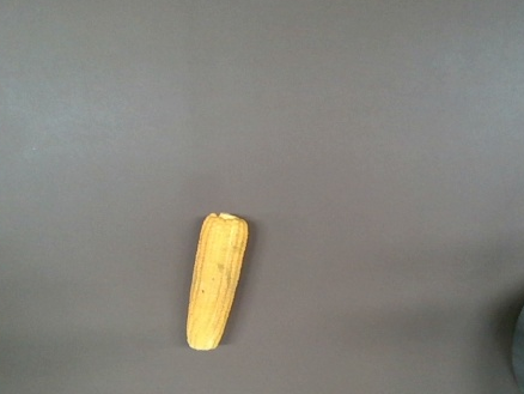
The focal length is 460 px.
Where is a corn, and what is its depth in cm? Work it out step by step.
Location: (223, 241)
Edge pixels: (201, 349), (228, 215)
Size in the image = sqrt((228 - 201)^2 + (349 - 215)^2) = 137 px
Real size: about 15.3 cm
Depth = focal length * real size / size in the image = 460 * 15.3 / 137 = 51.4 cm
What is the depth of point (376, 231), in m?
0.529
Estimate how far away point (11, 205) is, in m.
0.531
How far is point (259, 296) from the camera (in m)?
0.545
